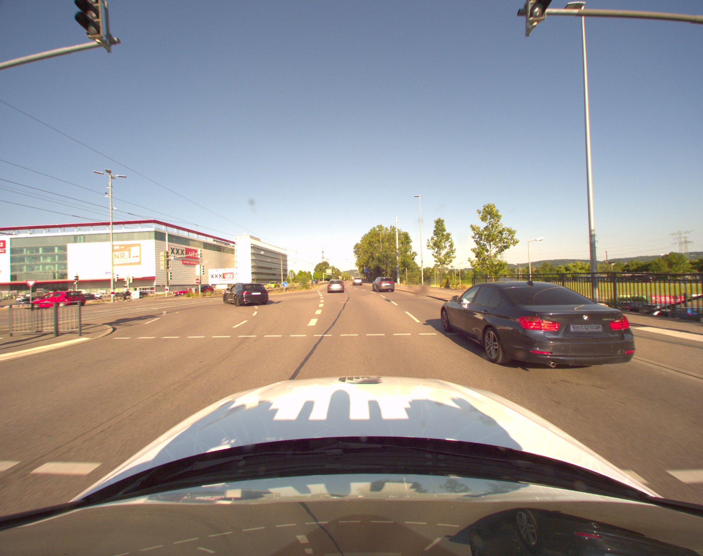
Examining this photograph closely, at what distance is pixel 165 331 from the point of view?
847cm

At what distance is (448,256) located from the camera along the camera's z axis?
31768mm

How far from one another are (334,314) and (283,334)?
3.94 m

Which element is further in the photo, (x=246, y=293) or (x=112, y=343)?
(x=246, y=293)

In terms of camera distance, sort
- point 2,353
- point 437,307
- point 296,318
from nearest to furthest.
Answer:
1. point 2,353
2. point 296,318
3. point 437,307

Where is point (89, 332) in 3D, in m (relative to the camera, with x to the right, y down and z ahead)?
(-8.32, 1.71, 8.19)

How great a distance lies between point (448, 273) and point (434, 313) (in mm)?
19718

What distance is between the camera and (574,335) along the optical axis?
11.2ft

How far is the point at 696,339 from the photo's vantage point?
5542 millimetres

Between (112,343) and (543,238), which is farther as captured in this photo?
(543,238)

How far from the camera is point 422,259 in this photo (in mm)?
35468

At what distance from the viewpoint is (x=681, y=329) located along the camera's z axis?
6.37 metres

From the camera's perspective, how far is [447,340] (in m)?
6.35

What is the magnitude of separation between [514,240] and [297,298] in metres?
17.7

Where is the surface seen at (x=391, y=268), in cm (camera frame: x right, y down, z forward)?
(790, -181, 5912)

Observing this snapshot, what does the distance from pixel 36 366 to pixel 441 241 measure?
30.8 meters

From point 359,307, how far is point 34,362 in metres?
10.9

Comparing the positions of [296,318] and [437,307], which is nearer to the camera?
[296,318]

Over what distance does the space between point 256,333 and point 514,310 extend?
6649mm

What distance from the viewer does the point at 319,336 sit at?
7009 mm

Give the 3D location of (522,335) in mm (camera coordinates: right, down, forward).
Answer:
(2388, 832, 3787)

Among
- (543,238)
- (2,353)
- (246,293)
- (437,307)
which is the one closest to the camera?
(2,353)

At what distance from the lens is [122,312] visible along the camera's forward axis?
14983 millimetres
